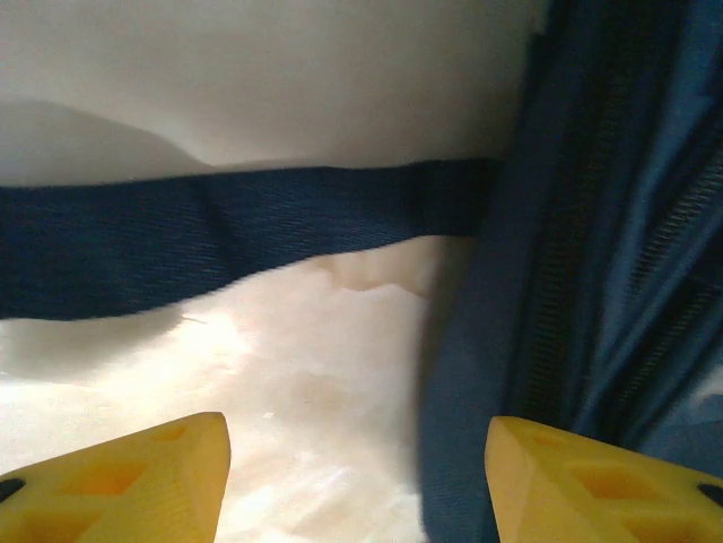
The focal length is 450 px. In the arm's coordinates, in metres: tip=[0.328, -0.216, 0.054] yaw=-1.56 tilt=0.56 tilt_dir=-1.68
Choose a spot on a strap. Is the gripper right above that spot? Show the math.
Strap: pixel (226, 238)
Where the gripper would land: (281, 337)
Error right in the picture: about -0.013 m
Error up in the picture: about 0.035 m
Picture right, in the arm's axes = (cos(yaw), sin(yaw)) = (cos(-1.56), sin(-1.56)) = (0.011, -1.000)
Picture up, in the arm's axes = (-sin(yaw), cos(yaw)) = (1.000, 0.011)
Move = error right * picture right + error up * picture up = -0.013 * (0.011, -1.000) + 0.035 * (1.000, 0.011) = (0.035, 0.013) m
New position = tip + move = (0.328, -0.216) + (0.035, 0.013) = (0.363, -0.203) m
Length of the move = sqrt(0.035^2 + 0.013^2) = 0.037 m
Lined up (within 0.02 m)? 0.037 >= 0.02, so no
